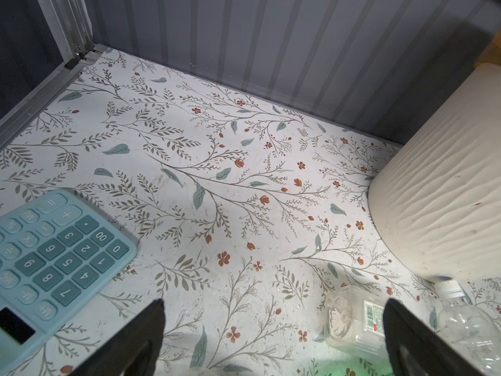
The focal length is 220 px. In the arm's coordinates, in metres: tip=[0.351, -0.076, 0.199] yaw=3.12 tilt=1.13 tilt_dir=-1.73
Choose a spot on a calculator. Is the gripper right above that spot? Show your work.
Calculator: at (38, 259)
Going straight down, the gripper lands at: (220, 344)
Offset right in the image ~ -0.179 m
Offset up in the image ~ 0.059 m
Image right, in the arm's axes = (cos(yaw), sin(yaw)) = (cos(3.12), sin(3.12)) = (-1.000, 0.022)
Image up, in the arm's axes = (-sin(yaw), cos(yaw)) = (-0.022, -1.000)
Move = offset right * image right + offset up * image up = -0.179 * (-1.000, 0.022) + 0.059 * (-0.022, -1.000) = (0.178, -0.063) m
New position = tip + move = (0.351, -0.076) + (0.178, -0.063) = (0.529, -0.139) m
Distance to move = sqrt(0.178**2 + (-0.063)**2) = 0.189 m
Lined up (within 0.02 m)? 0.189 >= 0.02, so no
